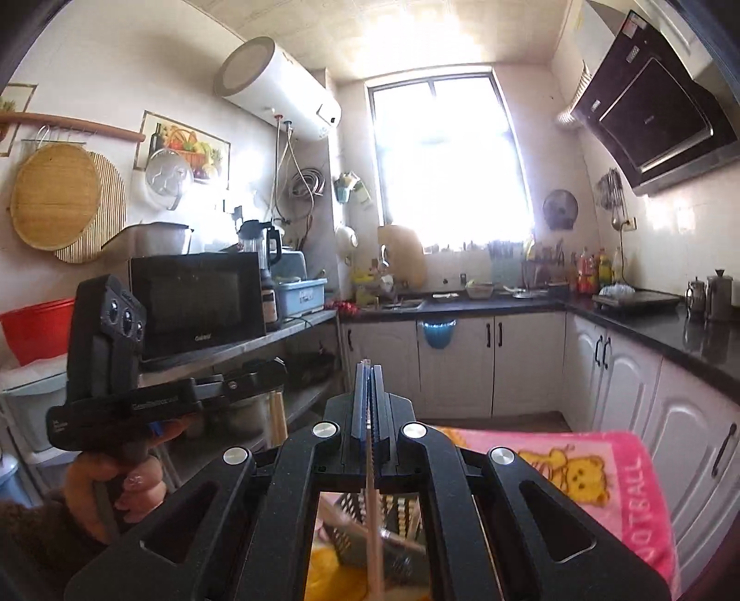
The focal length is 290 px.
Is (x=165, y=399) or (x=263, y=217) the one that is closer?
(x=165, y=399)

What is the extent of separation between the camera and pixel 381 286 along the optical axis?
1.813 metres

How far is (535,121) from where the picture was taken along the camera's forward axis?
156.4cm

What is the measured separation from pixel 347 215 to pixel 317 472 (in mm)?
2090

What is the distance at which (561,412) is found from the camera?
4.095 ft

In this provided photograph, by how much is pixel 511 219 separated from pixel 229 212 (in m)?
1.850

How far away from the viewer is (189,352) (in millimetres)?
627

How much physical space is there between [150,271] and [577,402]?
1.726 m

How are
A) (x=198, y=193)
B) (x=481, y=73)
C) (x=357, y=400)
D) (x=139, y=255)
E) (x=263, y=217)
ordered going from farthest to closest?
(x=481, y=73), (x=263, y=217), (x=198, y=193), (x=139, y=255), (x=357, y=400)

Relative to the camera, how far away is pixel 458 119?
1.871 meters

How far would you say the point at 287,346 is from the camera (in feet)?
5.579

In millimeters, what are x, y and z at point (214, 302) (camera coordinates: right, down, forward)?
(-413, -4, 688)

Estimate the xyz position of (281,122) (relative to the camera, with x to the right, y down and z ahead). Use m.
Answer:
(-0.517, -1.096, 1.404)

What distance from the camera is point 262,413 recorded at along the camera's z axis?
2.971ft

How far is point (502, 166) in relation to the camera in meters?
1.806

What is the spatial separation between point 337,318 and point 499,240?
122.9cm

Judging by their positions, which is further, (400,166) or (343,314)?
(400,166)

